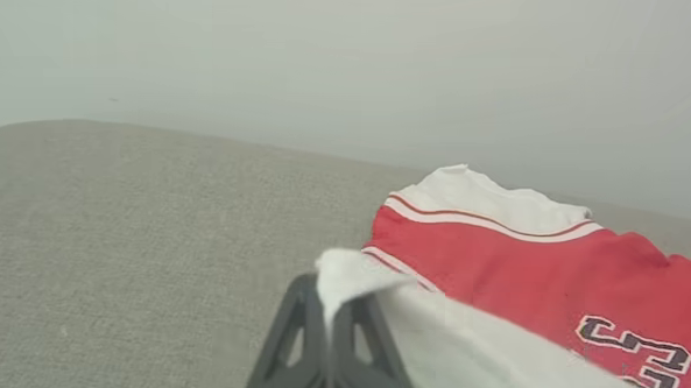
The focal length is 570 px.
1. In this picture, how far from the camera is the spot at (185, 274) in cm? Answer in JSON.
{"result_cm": 35.2}
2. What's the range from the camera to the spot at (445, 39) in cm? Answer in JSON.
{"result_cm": 62.4}
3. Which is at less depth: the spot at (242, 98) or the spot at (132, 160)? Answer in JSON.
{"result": "spot at (132, 160)"}
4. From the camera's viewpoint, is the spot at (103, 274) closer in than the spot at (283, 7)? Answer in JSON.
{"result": true}
